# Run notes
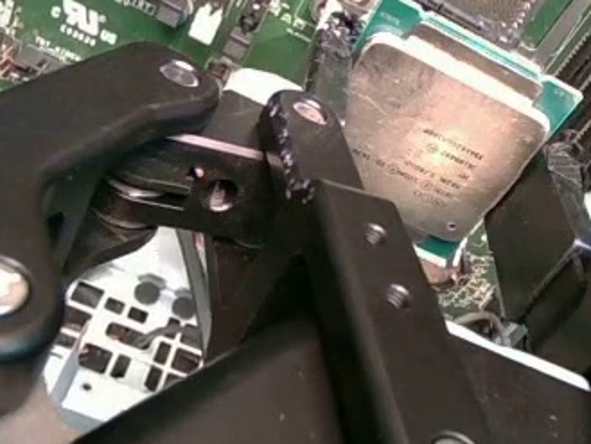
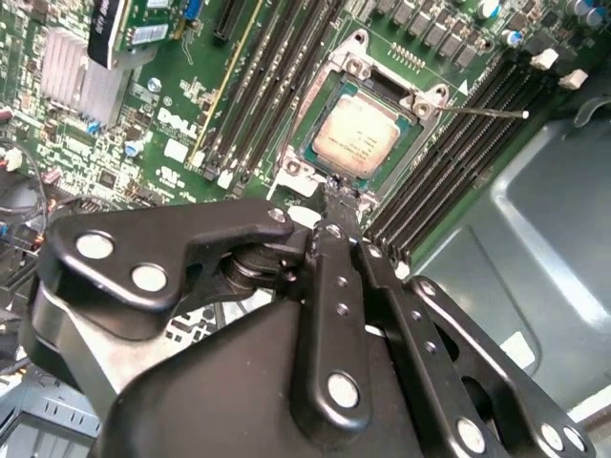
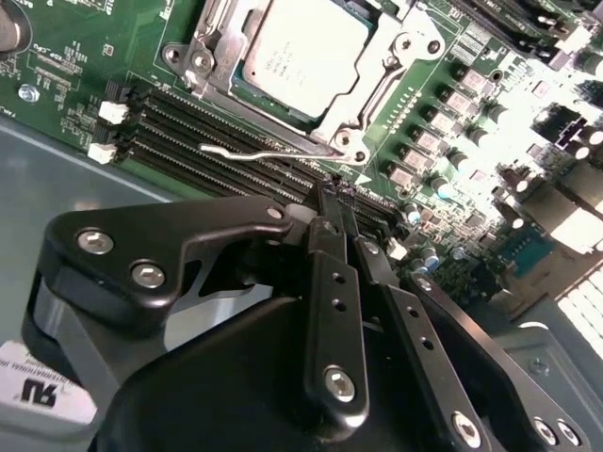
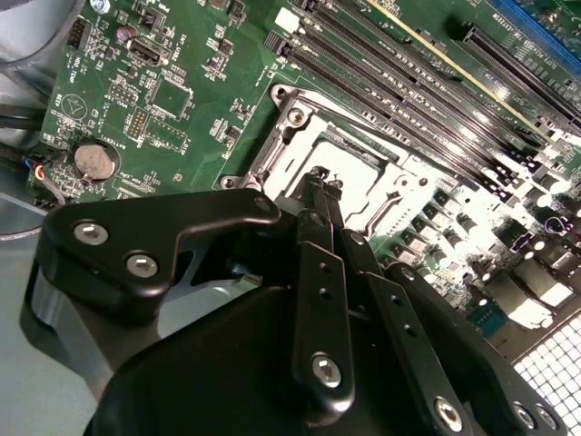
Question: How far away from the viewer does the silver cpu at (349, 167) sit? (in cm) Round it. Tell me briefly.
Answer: I'd estimate 19 cm.

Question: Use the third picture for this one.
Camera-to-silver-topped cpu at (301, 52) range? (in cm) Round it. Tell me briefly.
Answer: Around 15 cm.

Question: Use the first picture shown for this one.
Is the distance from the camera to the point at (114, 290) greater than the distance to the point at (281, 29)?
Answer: yes

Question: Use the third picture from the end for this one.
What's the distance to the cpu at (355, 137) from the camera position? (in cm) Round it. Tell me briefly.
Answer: The camera is 23 cm from the cpu at (355, 137).

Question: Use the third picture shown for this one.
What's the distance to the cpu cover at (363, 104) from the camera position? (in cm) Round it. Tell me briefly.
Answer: It's about 16 cm away.

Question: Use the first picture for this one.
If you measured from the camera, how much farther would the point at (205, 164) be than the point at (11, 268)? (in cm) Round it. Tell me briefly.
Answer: It's 4 cm farther away.

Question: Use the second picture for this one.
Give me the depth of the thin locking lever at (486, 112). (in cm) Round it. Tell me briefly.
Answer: Maybe 17 cm.

